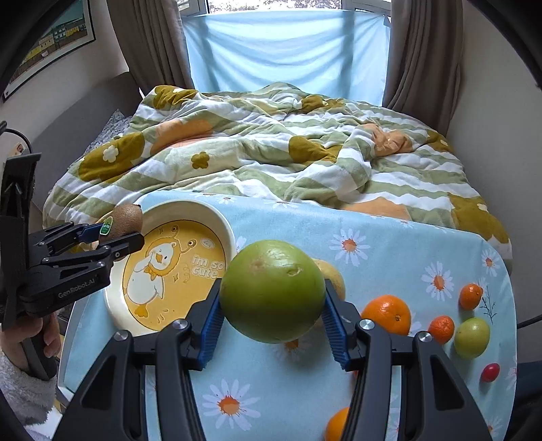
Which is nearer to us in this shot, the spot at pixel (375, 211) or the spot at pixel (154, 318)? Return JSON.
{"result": "spot at pixel (154, 318)"}

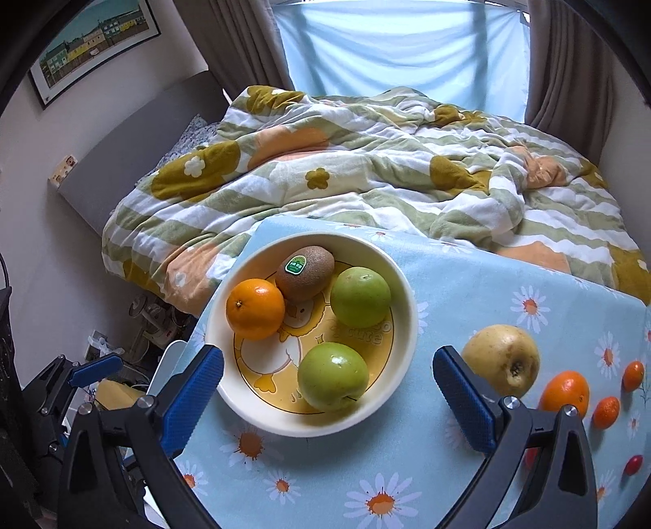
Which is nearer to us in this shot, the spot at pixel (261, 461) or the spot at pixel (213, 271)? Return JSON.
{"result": "spot at pixel (261, 461)"}

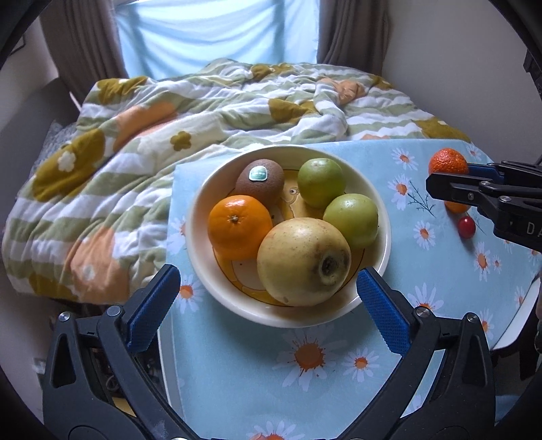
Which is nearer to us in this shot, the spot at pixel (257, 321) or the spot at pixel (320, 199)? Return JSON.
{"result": "spot at pixel (257, 321)"}

